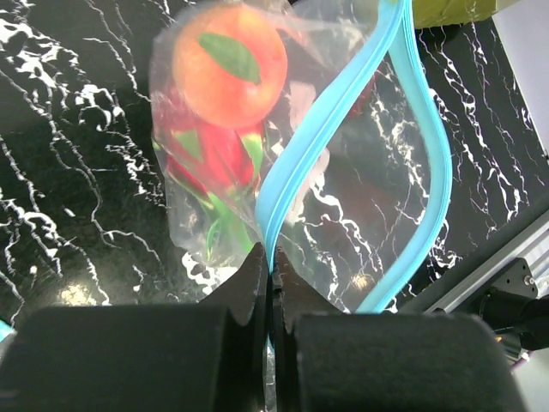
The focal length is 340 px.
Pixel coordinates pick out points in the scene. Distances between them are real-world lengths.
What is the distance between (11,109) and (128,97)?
0.10 meters

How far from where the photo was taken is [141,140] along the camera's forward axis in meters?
0.34

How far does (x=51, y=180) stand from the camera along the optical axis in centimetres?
30.9

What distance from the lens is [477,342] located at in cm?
3.4

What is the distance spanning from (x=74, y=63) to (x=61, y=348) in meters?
0.37

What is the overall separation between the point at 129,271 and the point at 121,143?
0.13 metres

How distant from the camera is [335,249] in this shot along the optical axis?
1.392 feet

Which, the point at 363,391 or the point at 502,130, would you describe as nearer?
the point at 363,391

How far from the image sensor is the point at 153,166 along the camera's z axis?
1.114ft

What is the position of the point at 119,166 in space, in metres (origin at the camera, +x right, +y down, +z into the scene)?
(-0.154, -0.043, 0.329)

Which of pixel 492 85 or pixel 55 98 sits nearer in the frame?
pixel 55 98

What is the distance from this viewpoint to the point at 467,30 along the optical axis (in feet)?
1.63

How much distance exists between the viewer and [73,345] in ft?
0.11

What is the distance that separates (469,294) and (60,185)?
1.728 ft

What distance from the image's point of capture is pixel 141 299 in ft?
1.09

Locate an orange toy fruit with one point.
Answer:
(227, 63)

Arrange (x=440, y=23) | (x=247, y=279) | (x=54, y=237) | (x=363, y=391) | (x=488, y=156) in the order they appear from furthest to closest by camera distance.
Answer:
1. (x=488, y=156)
2. (x=440, y=23)
3. (x=54, y=237)
4. (x=247, y=279)
5. (x=363, y=391)

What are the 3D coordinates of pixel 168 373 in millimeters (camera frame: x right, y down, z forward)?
(-10, 15, 31)
